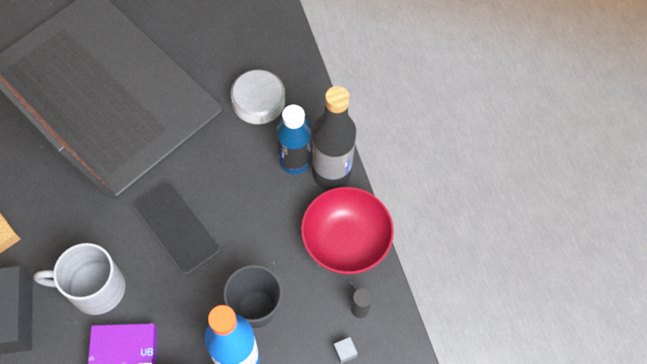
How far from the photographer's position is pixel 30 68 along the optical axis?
1.25 m

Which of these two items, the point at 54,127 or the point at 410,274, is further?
the point at 410,274

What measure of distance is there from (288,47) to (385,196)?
0.89 meters

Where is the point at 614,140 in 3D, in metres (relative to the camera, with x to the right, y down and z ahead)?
(0.828, -0.118, 2.201)

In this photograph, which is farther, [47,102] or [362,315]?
[47,102]

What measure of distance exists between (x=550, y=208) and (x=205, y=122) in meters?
1.21

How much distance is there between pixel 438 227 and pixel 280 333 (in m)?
1.05

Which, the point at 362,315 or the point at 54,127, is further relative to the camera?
the point at 54,127

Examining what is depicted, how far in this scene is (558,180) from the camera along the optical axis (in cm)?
214.5

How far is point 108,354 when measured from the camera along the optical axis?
41.43 inches

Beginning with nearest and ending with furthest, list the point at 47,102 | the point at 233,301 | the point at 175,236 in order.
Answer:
1. the point at 233,301
2. the point at 175,236
3. the point at 47,102

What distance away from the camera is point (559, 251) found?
2.06 metres

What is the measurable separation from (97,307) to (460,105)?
141.9 centimetres

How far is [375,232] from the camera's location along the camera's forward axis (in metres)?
1.15

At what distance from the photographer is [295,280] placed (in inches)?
44.50

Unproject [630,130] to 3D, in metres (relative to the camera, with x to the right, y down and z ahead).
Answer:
(0.878, -0.148, 2.216)

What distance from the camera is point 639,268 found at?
2.04m

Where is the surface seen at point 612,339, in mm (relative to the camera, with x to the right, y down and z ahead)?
(733, 398, 1965)

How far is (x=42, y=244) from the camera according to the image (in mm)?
1144

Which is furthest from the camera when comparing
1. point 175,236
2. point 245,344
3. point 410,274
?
point 410,274

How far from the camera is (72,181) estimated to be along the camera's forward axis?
1187 millimetres

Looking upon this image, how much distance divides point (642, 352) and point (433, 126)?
0.81 meters

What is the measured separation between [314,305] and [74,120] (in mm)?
478
